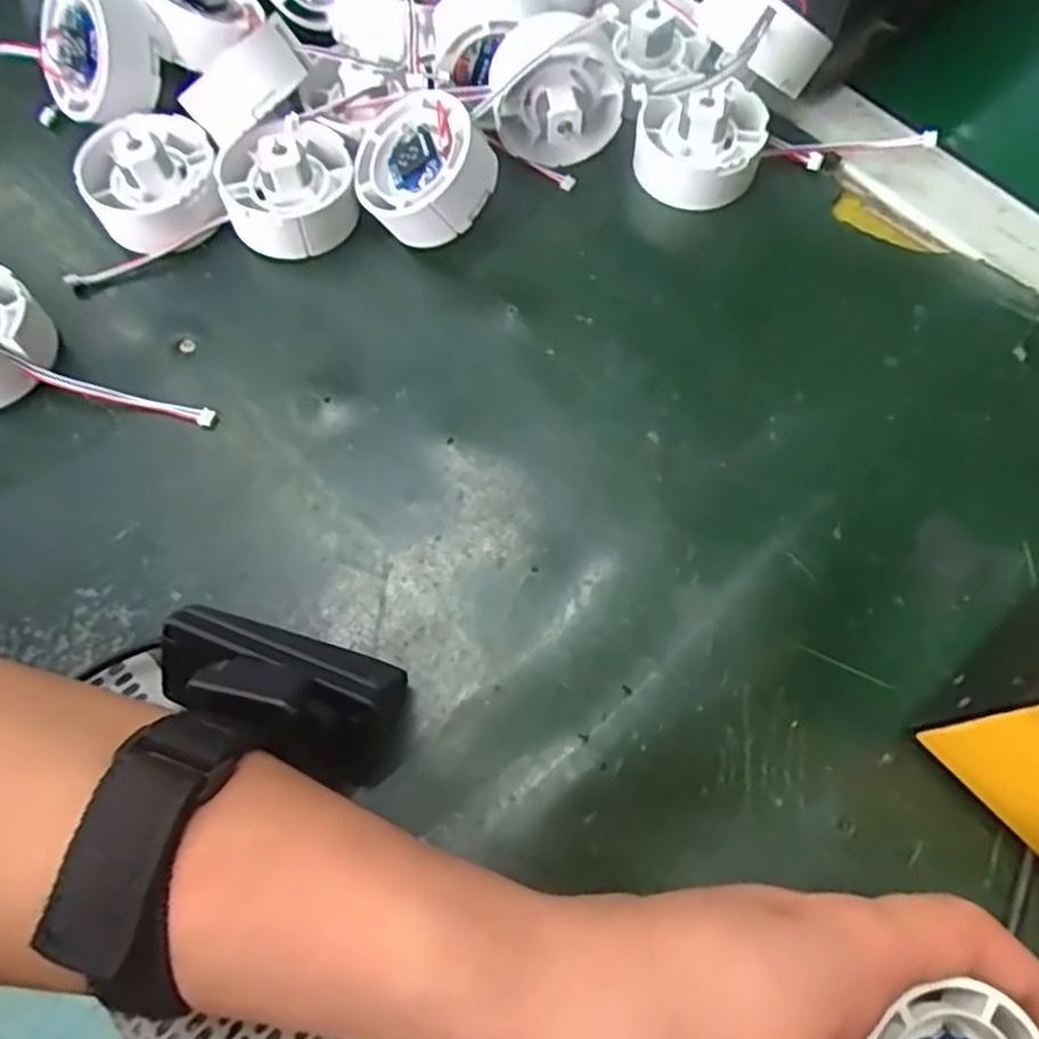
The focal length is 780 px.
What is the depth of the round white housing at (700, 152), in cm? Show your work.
Edges: (634, 144), (766, 144)
True size ≈ 5.7 cm
Size in pixels = 766 - 634 = 132 px
Depth = focal length · true size / size in pixels = 780 · 5.7 / 132 = 33.7 cm
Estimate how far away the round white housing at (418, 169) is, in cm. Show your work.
Edges: (467, 110), (366, 211)
True size ≈ 5.9 cm
Size in pixels = √((467 - 366)² + (211 - 110)²) = 143 px
Depth = focal length · true size / size in pixels = 780 · 5.9 / 143 = 32.2 cm
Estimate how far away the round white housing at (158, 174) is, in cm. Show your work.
Edges: (90, 209), (213, 147)
True size ≈ 5.7 cm
Size in pixels = √((213 - 90)² + (209 - 147)²) = 138 px
Depth = focal length · true size / size in pixels = 780 · 5.7 / 138 = 32.2 cm
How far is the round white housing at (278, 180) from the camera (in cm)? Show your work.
Edges: (290, 115), (291, 262)
True size ≈ 6.1 cm
Size in pixels = √((291 - 290)² + (262 - 115)²) = 147 px
Depth = focal length · true size / size in pixels = 780 · 6.1 / 147 = 32.4 cm
